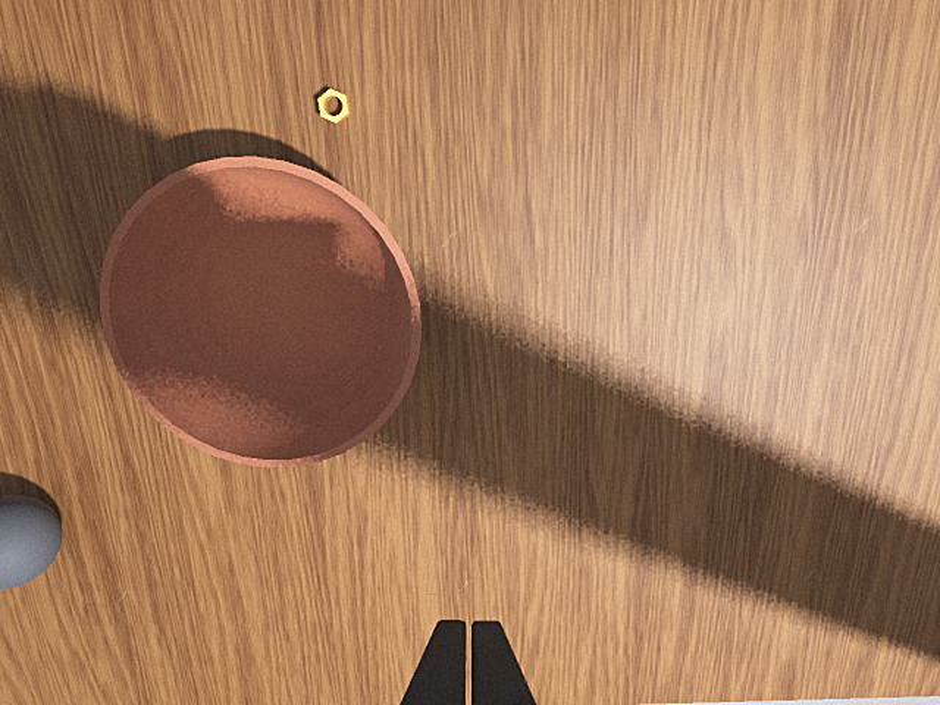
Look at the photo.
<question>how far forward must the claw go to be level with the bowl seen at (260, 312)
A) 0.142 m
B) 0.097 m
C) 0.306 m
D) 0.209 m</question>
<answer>A)</answer>
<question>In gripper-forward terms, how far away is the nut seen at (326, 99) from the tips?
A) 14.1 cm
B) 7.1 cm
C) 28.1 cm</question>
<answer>A)</answer>
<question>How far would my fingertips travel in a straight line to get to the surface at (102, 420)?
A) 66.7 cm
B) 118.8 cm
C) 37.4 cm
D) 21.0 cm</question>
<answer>D)</answer>
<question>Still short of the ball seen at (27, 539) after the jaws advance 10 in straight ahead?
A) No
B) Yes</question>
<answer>A)</answer>
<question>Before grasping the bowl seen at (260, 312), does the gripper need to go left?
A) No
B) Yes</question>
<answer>B)</answer>
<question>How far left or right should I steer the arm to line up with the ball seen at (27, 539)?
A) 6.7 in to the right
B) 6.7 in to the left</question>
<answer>B)</answer>
